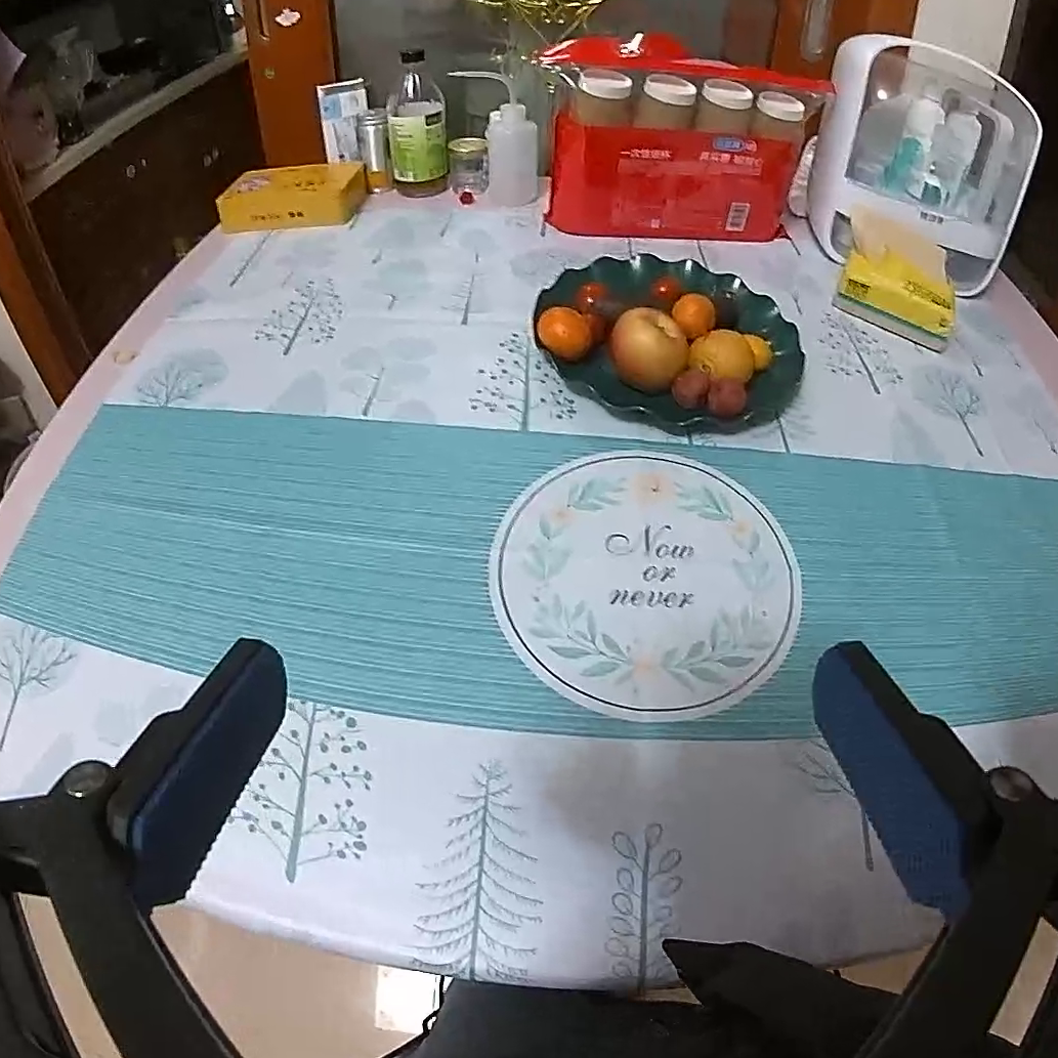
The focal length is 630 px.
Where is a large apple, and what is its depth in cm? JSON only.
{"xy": [649, 348], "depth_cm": 46.4}
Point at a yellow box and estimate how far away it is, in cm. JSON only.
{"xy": [291, 200], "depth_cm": 68.2}
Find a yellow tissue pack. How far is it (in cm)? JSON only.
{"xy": [895, 292], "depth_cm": 56.2}
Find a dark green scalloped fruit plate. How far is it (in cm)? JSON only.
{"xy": [783, 379], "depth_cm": 50.0}
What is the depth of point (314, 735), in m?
0.314
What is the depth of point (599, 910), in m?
0.258
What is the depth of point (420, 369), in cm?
52.1
